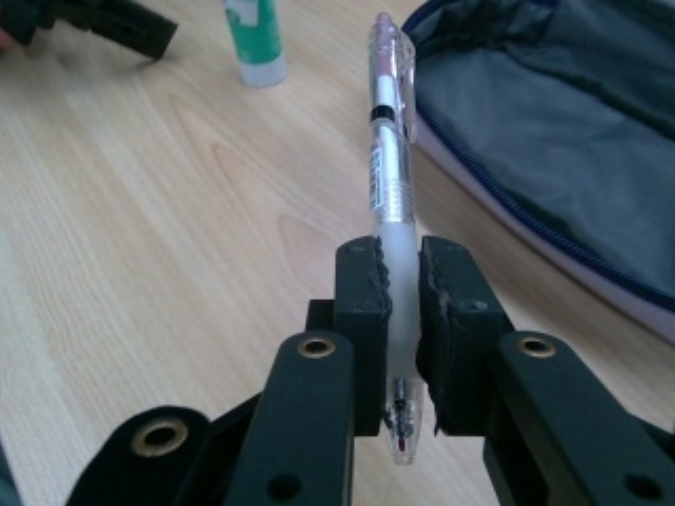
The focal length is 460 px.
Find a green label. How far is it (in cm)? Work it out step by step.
Location: (249, 26)
Edge pixels: (234, 34), (277, 26)
Size in pixels = sqrt((277 - 234)**2 + (34 - 26)**2) = 44 px
Actual size ~ 2.2 cm
Distance = focal length * actual size / size in pixels = 460 * 2.2 / 44 = 23.0 cm
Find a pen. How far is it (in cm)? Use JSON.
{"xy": [391, 157], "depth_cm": 12.8}
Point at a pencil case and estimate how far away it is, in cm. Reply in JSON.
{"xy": [598, 102], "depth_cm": 23.0}
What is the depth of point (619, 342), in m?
0.171
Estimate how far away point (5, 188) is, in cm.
21.8
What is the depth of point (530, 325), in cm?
17.5
